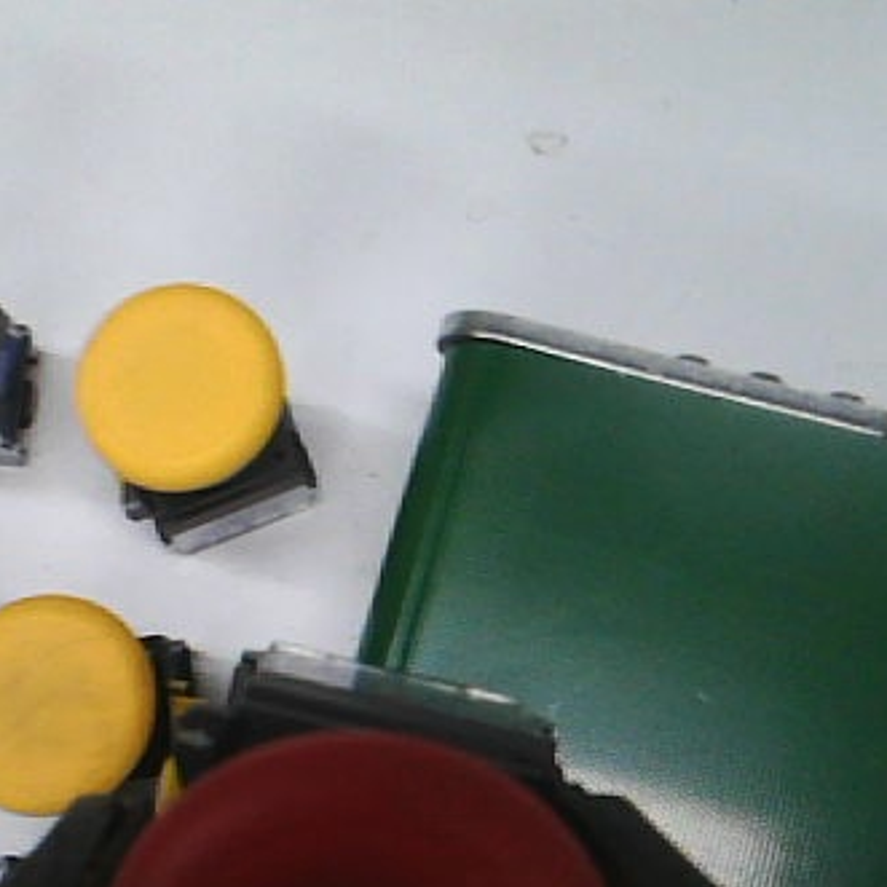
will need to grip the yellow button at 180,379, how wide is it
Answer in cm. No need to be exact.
4 centimeters

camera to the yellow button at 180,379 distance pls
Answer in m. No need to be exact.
0.24 meters

